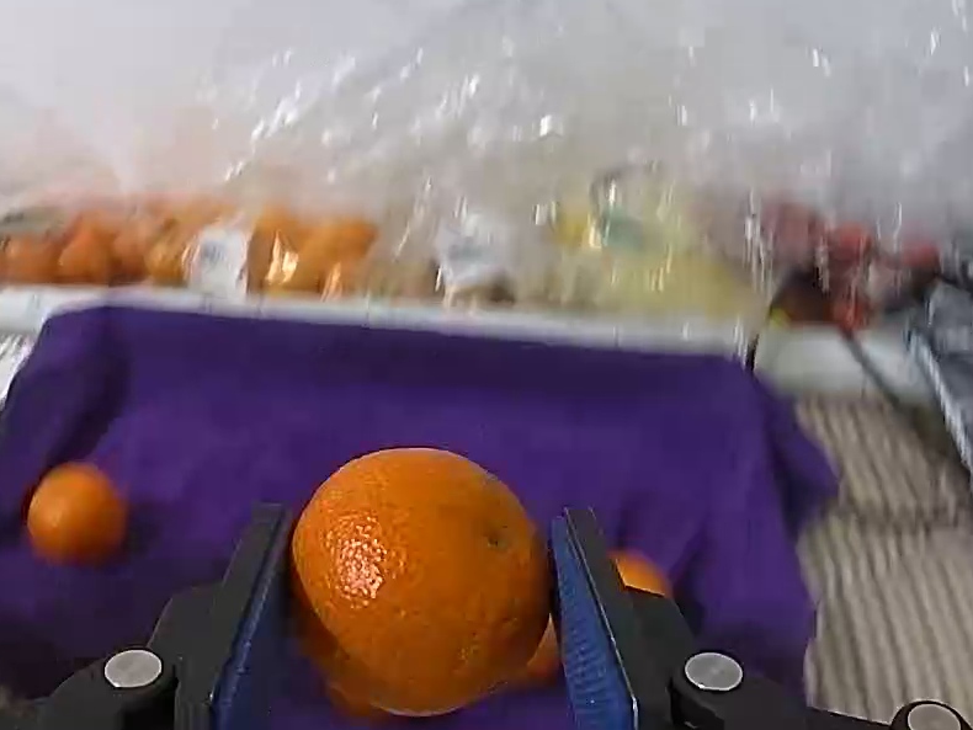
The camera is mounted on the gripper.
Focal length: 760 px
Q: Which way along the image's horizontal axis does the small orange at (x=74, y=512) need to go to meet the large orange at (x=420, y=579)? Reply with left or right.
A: Right
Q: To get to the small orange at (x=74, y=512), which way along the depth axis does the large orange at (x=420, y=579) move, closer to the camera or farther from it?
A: Farther
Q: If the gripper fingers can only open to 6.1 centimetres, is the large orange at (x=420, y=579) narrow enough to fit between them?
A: Yes
